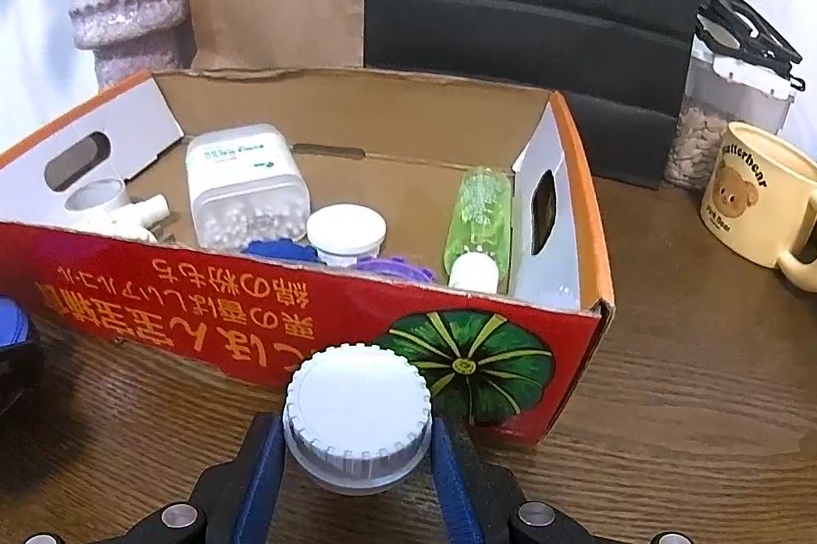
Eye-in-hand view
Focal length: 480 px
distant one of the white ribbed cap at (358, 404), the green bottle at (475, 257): The green bottle.
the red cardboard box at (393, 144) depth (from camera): 33.6 centimeters.
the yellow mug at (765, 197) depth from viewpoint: 22.6 centimeters.
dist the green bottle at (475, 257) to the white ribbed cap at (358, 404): 11.3 centimeters.
